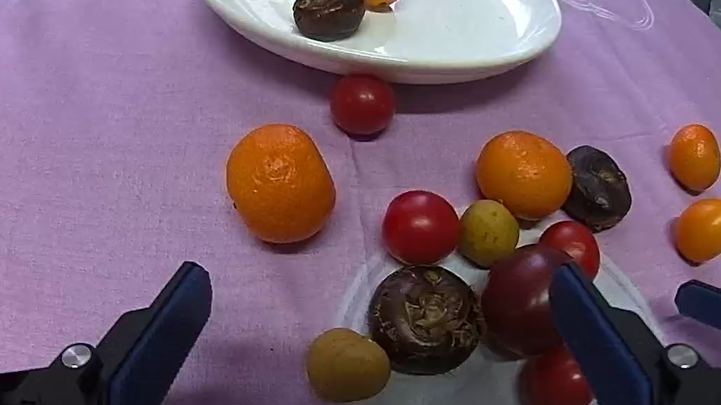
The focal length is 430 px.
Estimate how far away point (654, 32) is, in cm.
35.4
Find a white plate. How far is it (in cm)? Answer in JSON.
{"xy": [476, 13], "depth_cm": 30.2}
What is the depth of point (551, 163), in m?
0.18
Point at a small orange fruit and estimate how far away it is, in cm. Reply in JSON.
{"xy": [278, 179], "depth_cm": 14.5}
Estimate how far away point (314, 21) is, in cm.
23.1
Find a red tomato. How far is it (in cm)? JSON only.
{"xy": [421, 224], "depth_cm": 16.0}
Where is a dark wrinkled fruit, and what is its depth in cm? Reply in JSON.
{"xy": [425, 321], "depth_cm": 13.7}
